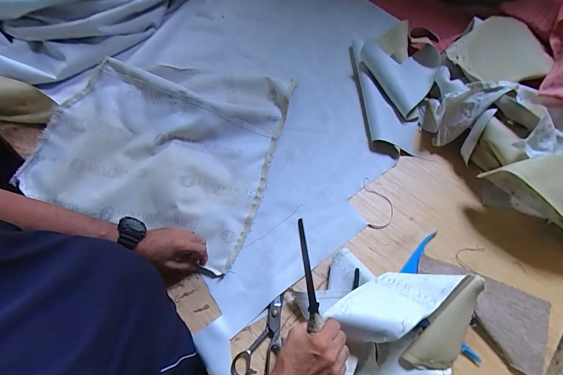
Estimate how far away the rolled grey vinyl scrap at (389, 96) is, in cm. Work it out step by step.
Edge pixels: (407, 21), (407, 154)
Physical span ~ 34.8 cm
Span in the image = 154 - 21 = 133 px
Focal length ~ 290 px
Depth = focal length * physical span / span in the image = 290 * 34.8 / 133 = 75.9 cm
